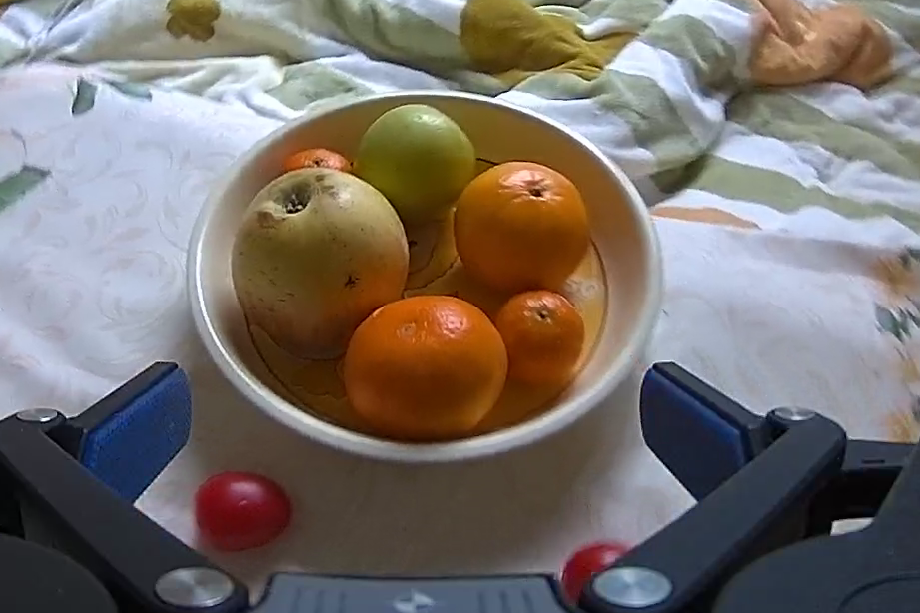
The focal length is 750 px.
Would the gripper, opening to 10 cm, be too small for the yellowish apple near <318, 262>? Yes or no?
No
Consider the yellowish apple near <318, 262>. Is the fruit bowl near <635, 272> to its right or its left in the image?
right
On screen, must the fruit bowl near <635, 272> move down or up to reach the green apple near <418, 157>?
up
To get the green apple near <418, 157> over to the fruit bowl near <635, 272>, would it have to go right or left in the image?
right
For the green apple near <418, 157> to reach the yellowish apple near <318, 262>, which vertical direction in the image does it need to move?
down
